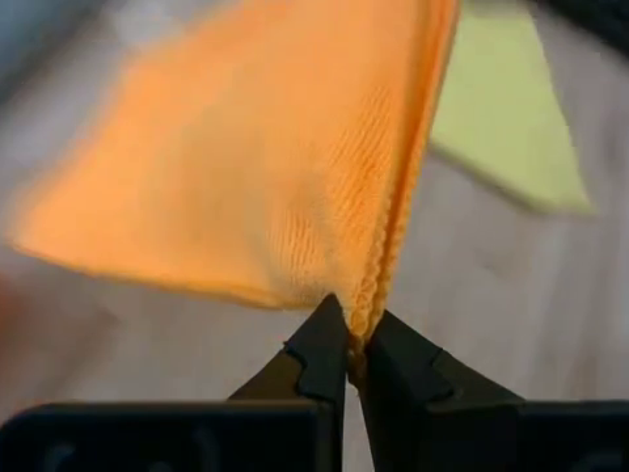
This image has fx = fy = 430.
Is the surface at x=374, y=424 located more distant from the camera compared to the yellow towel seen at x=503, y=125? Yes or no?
no

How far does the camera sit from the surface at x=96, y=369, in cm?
Looks like 34.3 cm.

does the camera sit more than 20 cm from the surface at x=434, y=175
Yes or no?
yes

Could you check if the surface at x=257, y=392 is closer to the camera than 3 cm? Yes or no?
no

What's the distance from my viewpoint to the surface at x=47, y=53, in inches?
I'd say 16.5 in.

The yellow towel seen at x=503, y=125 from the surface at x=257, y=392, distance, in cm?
About 54.4 cm, straight-line.

